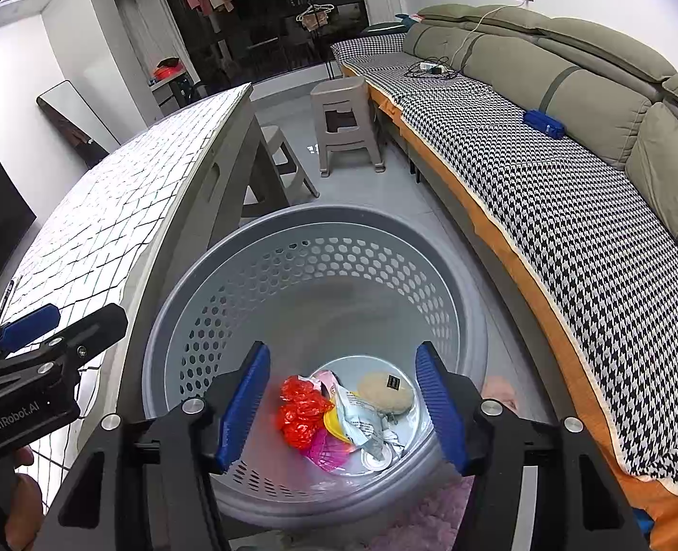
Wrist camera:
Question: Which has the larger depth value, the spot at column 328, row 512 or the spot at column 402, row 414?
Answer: spot at column 402, row 414

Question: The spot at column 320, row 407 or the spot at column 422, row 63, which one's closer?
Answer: spot at column 320, row 407

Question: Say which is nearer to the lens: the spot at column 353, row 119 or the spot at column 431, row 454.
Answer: spot at column 431, row 454

